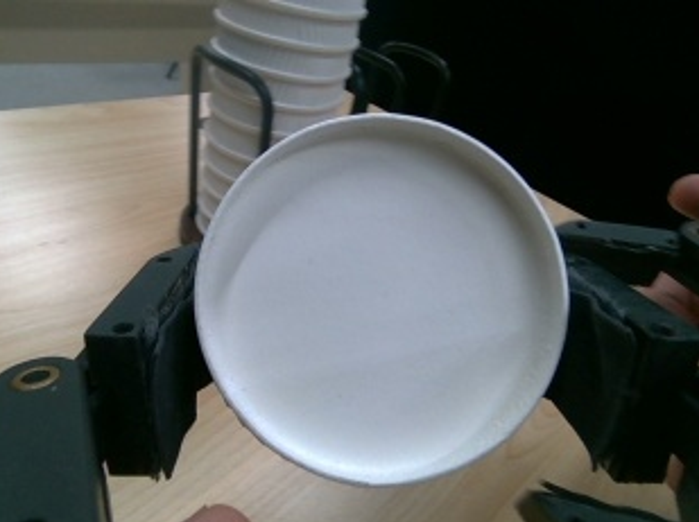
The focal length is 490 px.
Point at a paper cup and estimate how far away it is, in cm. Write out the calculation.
Pixel: (383, 297)
Opposite edges: (251, 168), (513, 430)
Apparent size = √((513 − 251)² + (430 − 168)²) = 371 px
Real size ≈ 6.3 cm
Depth = focal length × real size ÷ apparent size = 490 × 6.3 ÷ 371 = 8.3 cm
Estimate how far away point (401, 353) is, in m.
0.088
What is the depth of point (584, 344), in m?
0.085
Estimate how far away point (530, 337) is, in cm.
8.7
